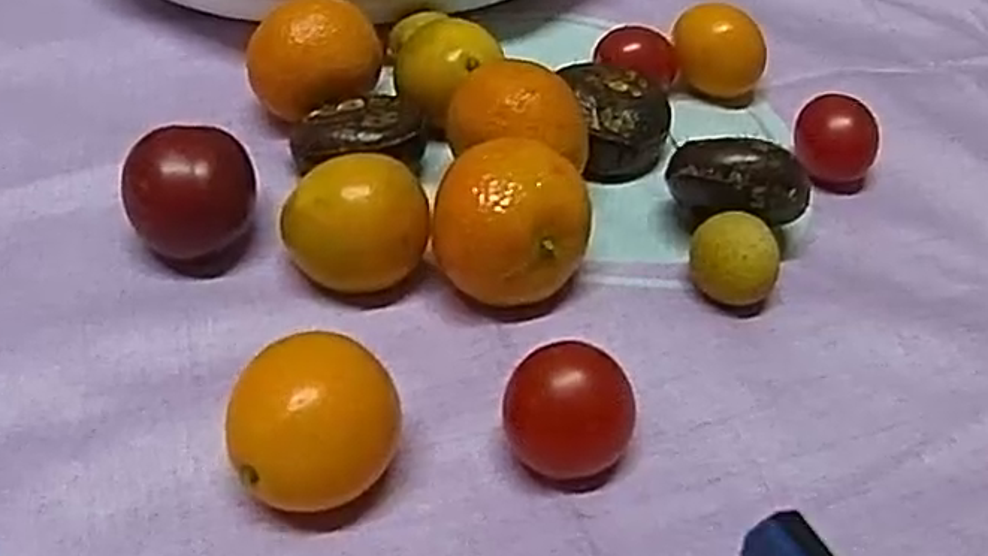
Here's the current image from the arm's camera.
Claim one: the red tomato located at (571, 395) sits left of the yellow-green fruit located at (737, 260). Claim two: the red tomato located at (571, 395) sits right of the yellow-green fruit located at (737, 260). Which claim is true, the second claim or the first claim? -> the first claim
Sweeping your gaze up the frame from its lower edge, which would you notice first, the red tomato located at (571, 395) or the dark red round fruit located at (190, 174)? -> the red tomato
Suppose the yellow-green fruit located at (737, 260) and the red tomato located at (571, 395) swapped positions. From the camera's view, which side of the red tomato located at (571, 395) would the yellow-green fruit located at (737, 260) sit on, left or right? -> left
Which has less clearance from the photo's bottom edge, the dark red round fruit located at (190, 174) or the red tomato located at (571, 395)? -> the red tomato
